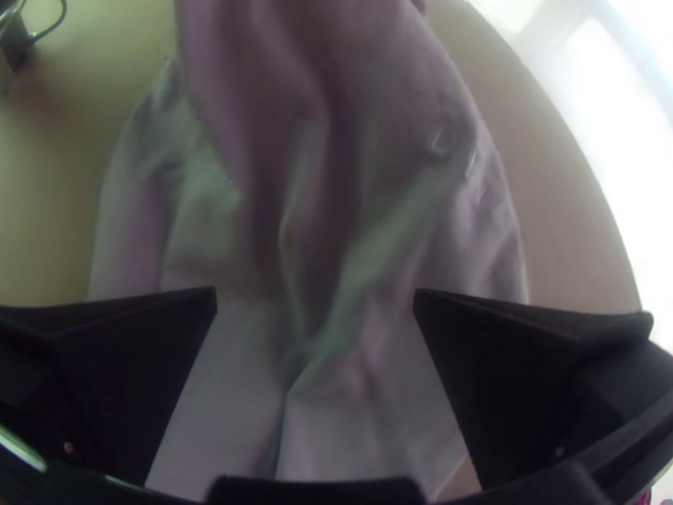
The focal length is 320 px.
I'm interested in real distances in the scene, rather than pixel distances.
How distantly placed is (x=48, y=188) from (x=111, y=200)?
0.209ft

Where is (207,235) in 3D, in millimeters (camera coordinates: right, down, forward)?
(-61, -7, 145)

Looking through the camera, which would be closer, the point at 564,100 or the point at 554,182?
the point at 554,182

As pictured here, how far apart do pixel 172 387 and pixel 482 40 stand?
50.2 cm

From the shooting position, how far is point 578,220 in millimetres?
278

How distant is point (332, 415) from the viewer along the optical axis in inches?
5.50

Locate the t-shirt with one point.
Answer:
[317, 234]

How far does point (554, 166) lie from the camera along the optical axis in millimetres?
293

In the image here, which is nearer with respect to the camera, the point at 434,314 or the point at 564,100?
the point at 434,314

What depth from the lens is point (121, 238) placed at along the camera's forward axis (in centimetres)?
14.3

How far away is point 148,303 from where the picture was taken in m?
0.067

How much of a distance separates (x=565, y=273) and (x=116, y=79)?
1.426 feet

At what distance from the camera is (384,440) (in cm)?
14.0

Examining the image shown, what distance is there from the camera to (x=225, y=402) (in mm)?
152

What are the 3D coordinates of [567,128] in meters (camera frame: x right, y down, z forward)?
(0.327, -0.159, 0.337)

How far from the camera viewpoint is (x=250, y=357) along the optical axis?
0.482 feet

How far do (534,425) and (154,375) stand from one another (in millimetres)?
83

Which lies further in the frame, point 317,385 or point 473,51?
point 473,51
